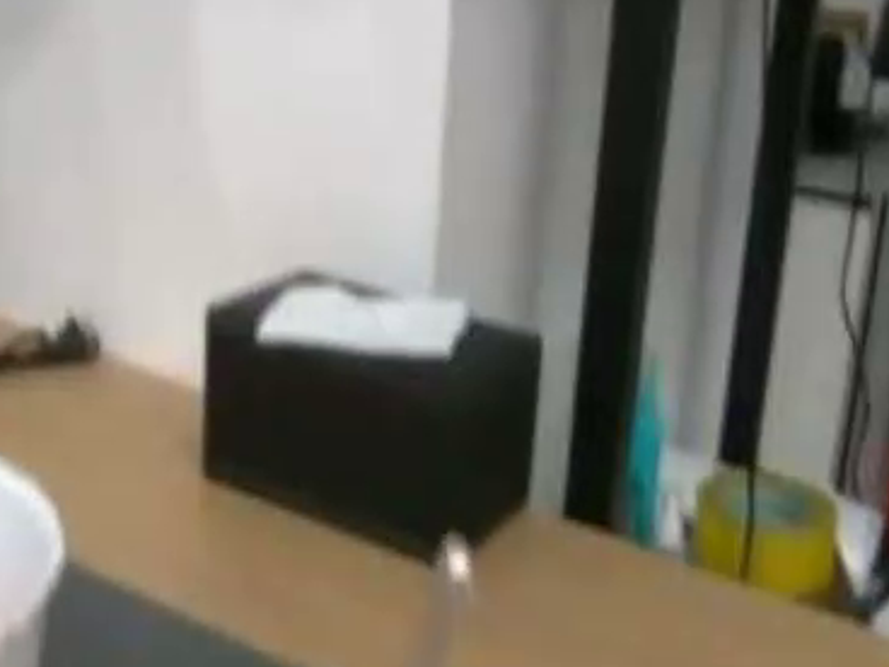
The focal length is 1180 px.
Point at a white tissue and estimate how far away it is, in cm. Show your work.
Location: (320, 315)
Opposite edges: (266, 312), (463, 330)
Size in pixels = √((463 − 266)² + (330 − 312)²) = 198 px
Actual size ≈ 13.2 cm
Depth = focal length × actual size ÷ size in pixels = 1180 × 13.2 ÷ 198 = 78.7 cm
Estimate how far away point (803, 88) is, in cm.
133.5
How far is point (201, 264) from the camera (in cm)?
96.8
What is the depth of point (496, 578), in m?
0.748
